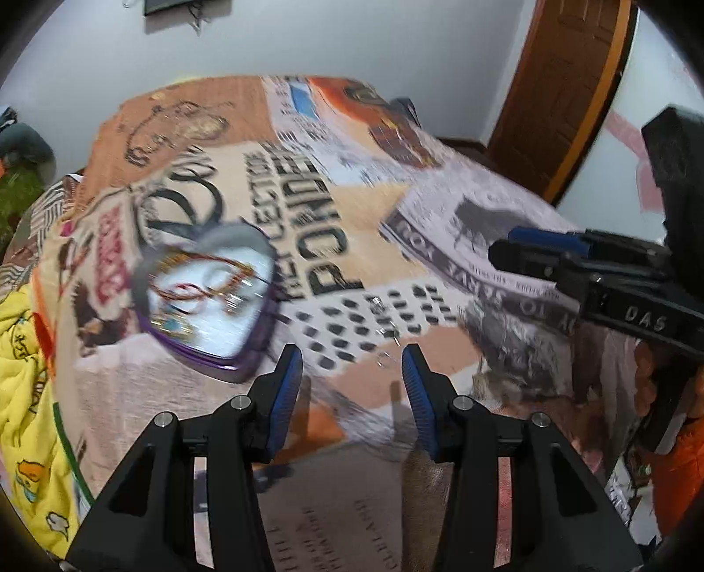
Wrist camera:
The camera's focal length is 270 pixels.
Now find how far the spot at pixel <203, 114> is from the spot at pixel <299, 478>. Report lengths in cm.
65.3
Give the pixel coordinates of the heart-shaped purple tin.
<207, 304>
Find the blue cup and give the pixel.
not found
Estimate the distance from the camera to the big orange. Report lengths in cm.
big orange not found
